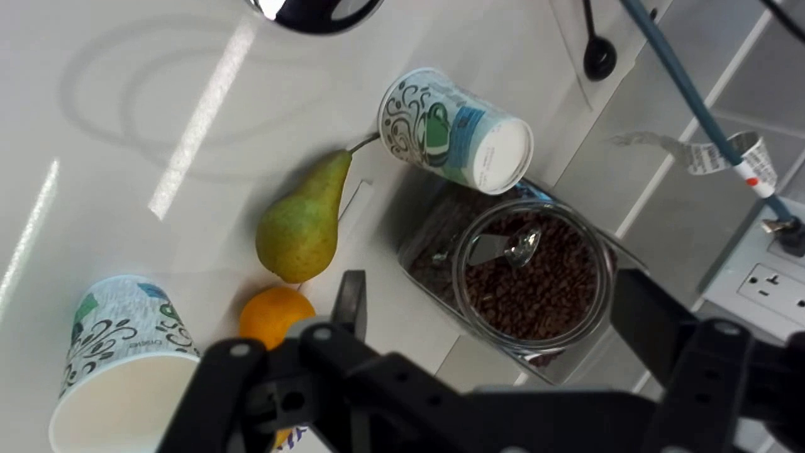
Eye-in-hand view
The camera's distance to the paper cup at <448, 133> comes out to thirty-four centimetres.
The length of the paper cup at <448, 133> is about thirteen centimetres.
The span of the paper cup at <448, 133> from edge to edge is seven centimetres.
